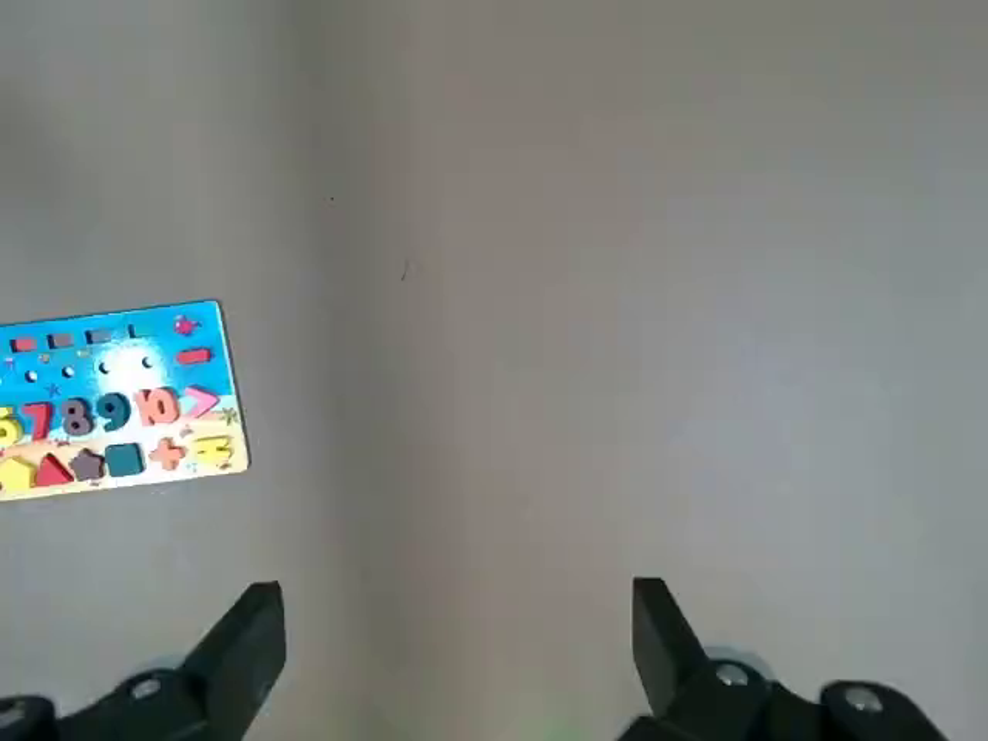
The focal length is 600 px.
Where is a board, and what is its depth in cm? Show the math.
Pixel: (115, 400)
Opposite edges: (104, 314), (125, 484)
Span in pixels = √((125 − 104)² + (484 − 314)²) = 171 px
Physical span ≈ 17.7 cm
Depth = focal length × physical span / span in pixels = 600 × 17.7 / 171 = 62.1 cm
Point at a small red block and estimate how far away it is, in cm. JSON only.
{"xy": [53, 474], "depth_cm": 62.0}
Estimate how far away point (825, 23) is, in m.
0.558
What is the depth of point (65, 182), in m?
0.582
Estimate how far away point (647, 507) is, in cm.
62.9
